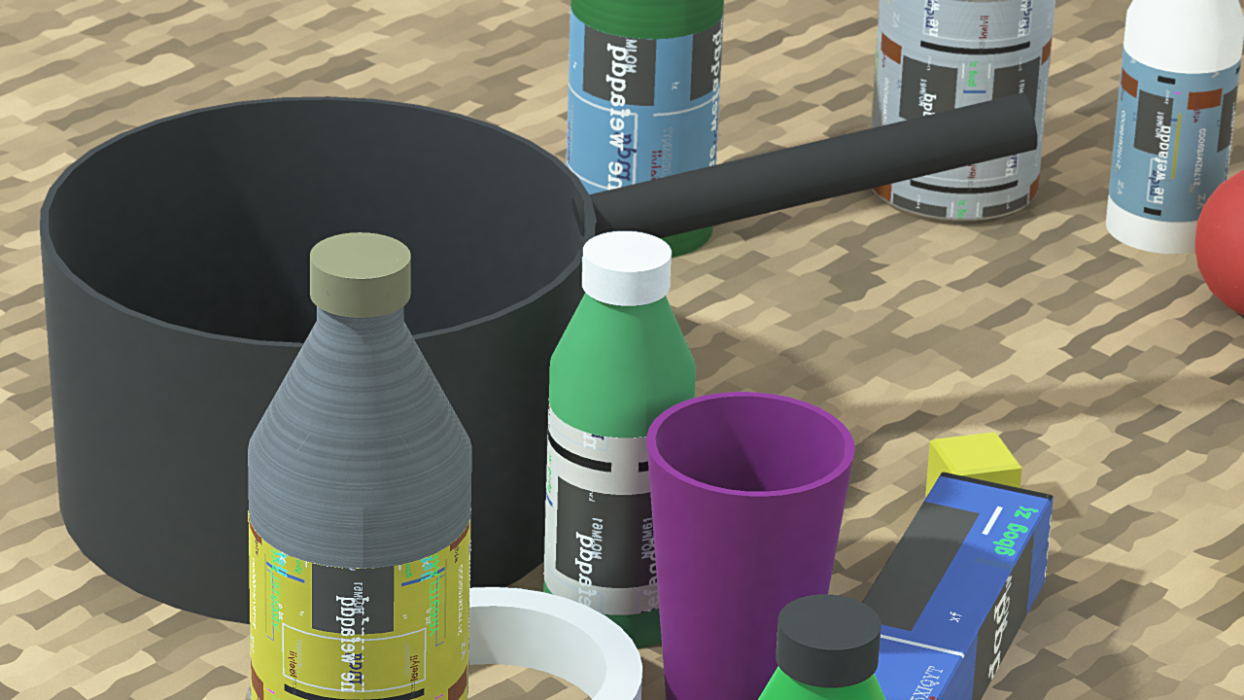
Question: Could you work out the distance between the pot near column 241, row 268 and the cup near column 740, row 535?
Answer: 0.32m

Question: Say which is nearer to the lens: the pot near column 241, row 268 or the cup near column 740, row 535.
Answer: the cup

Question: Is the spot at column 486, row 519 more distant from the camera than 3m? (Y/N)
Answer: N

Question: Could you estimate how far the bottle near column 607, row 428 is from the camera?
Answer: 1.37m

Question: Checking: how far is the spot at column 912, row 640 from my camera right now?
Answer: 1.35m

